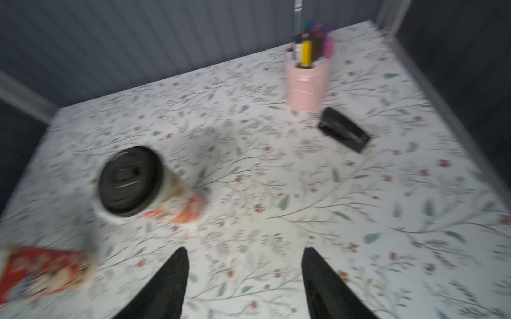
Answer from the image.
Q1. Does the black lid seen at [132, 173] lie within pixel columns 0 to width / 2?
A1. yes

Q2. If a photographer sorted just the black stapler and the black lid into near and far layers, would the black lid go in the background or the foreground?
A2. the foreground

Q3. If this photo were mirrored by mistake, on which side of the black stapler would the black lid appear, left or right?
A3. right

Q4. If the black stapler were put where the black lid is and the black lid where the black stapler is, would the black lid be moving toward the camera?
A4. no

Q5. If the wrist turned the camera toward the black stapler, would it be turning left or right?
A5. right

